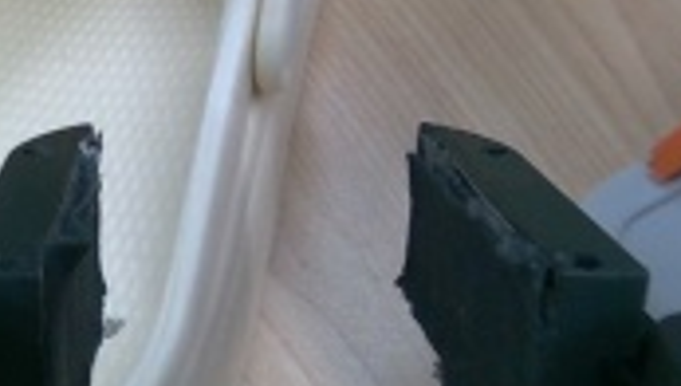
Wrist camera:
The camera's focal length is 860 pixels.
nearer the camera, the spot at (336, 21) or the spot at (368, 368) - The spot at (368, 368).
the spot at (163, 332) z-depth - 13 cm.
range to the spot at (171, 344) - 13 cm.
the spot at (242, 92) camera distance - 15 cm.
